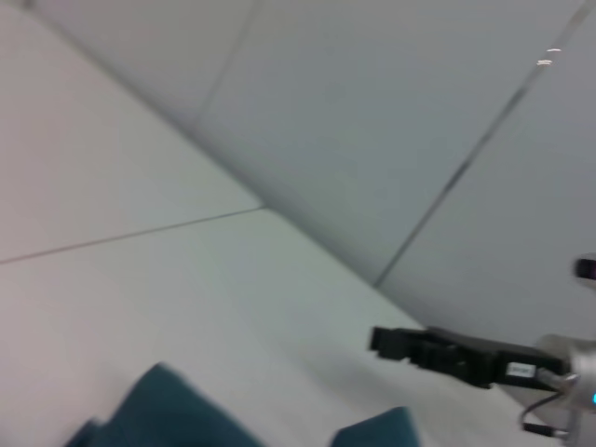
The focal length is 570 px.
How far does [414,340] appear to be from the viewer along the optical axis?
1.595 feet

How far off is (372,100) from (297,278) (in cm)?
27.9

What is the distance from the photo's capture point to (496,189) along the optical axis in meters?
0.74

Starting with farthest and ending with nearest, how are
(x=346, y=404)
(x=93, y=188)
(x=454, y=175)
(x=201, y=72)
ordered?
1. (x=201, y=72)
2. (x=454, y=175)
3. (x=93, y=188)
4. (x=346, y=404)

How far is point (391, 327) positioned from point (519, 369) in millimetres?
267

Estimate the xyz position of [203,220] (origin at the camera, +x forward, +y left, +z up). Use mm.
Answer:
(695, 109, 9)

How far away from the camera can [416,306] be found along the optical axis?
805 mm

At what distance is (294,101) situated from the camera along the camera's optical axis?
0.84 m

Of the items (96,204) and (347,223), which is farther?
(347,223)

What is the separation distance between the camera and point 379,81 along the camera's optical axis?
0.78 m

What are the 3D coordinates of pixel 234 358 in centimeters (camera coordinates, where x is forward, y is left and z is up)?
(50.0, 5.1, -11.5)

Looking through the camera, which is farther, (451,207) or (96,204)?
(451,207)

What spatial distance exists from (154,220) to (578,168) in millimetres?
511

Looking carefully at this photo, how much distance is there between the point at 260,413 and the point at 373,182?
434 millimetres

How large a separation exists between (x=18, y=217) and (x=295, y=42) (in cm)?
47.8

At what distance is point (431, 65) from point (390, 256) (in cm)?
26.5

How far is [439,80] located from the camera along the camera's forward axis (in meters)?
0.75

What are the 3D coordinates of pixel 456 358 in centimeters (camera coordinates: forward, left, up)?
(46.9, -13.5, -10.8)

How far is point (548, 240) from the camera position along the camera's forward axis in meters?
0.72

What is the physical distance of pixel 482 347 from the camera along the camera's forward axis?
0.47m

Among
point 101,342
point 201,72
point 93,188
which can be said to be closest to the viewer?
point 101,342

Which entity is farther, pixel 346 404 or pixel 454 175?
pixel 454 175

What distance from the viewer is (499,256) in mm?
751
